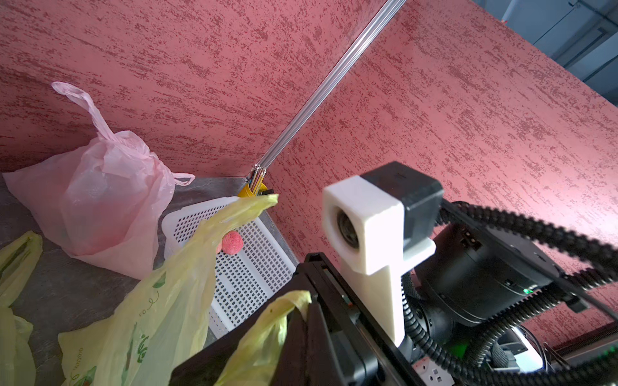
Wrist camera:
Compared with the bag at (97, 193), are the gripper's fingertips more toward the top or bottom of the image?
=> bottom
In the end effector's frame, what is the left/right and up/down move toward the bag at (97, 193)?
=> left by 13.8 in, down by 3.1 in
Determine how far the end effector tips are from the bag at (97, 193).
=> 17.5 in
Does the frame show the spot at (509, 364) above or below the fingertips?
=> below
